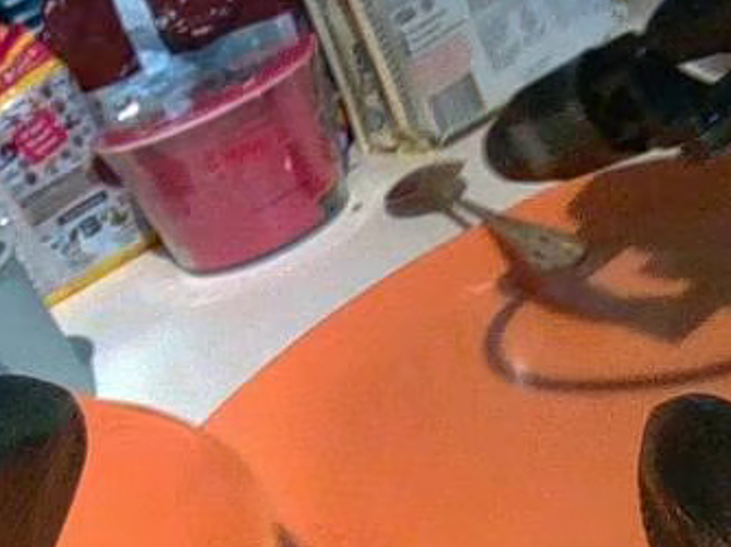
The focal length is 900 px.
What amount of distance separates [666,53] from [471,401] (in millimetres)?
112

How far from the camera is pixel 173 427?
224mm

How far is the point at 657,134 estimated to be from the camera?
0.21 meters

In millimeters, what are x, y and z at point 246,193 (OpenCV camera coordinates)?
(-59, -38, 435)

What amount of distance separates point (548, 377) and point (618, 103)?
8.7 centimetres

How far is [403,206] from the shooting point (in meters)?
0.44

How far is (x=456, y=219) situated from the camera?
0.41 m

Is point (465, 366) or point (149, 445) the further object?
point (465, 366)

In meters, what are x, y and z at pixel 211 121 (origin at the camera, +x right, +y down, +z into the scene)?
(-0.072, -0.070, 0.416)

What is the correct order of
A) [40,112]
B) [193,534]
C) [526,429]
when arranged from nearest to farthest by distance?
[193,534]
[526,429]
[40,112]

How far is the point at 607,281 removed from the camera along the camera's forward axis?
0.986 feet

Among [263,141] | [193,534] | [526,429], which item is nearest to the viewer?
[193,534]

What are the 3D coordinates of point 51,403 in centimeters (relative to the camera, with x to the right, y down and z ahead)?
(-3.3, 1.4, 9.0)

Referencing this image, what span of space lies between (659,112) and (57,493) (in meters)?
0.17

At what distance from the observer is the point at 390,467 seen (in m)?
0.25

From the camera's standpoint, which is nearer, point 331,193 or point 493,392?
point 493,392

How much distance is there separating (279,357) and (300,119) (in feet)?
0.51

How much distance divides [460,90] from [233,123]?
0.430ft

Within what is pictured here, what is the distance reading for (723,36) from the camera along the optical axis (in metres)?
0.20

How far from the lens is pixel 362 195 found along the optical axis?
18.87 inches

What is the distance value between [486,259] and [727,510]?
25.5 cm

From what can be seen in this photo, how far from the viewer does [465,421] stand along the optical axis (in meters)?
0.26

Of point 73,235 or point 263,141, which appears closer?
point 263,141
